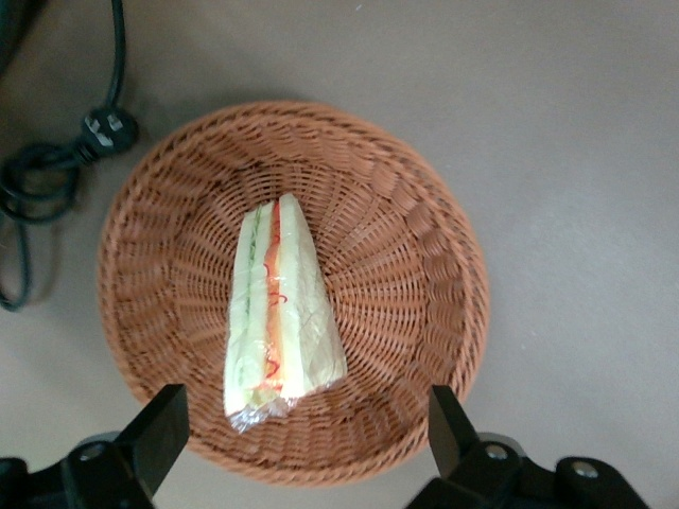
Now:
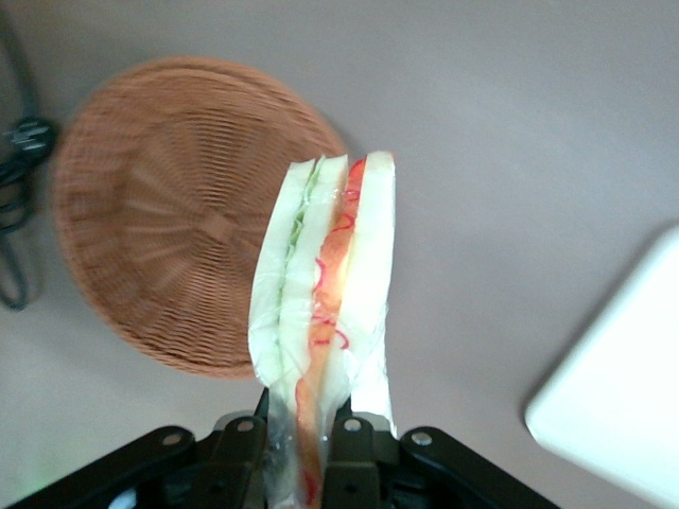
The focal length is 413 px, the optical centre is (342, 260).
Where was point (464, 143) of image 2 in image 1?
[601, 290]
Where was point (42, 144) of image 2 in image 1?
[114, 142]
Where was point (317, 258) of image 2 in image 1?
moved
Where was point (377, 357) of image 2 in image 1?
moved
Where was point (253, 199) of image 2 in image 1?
[341, 278]
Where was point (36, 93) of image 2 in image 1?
[126, 82]
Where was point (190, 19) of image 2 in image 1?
[338, 60]
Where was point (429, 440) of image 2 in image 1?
on the gripper
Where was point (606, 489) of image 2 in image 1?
out of view
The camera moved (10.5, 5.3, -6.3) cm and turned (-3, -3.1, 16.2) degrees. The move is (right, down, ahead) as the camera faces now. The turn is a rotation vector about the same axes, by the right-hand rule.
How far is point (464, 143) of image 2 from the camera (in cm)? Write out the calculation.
Match in image 1: (601, 290)
Lens distortion: small
Without the rotation = (601, 290) rotated by (3, 3.1, -16.2) degrees = (629, 190)
Shift in x = 629 - 464 = 165 px
Pixels from centre = 629 - 342 = 287 px
Depth = (focal length · move right - pixels from centre · move ahead) / shift = (413 · 10.5 - 287 · (-6.3)) / 165 = (4336.5 - (-1808.1)) / 165 = 6144.6 / 165 = 37.2 cm
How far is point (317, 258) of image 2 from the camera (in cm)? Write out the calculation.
Match in image 1: it moved, so can't triangulate
Depth by eye ≈ 14.3 cm
